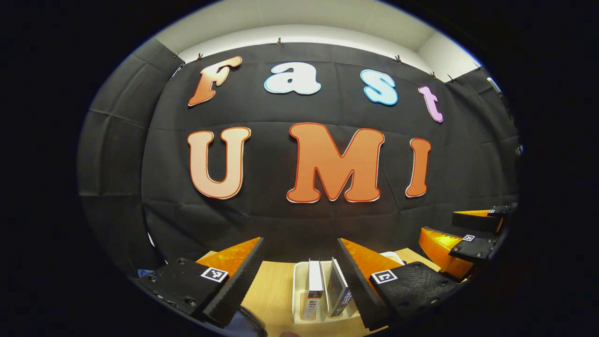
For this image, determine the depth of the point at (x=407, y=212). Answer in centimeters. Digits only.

54.0

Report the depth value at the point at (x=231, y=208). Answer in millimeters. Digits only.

530

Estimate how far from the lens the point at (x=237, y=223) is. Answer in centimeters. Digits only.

53.9

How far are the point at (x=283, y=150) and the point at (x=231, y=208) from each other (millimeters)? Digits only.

328

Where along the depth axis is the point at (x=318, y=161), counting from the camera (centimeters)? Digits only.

51.4

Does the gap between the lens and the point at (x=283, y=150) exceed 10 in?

yep

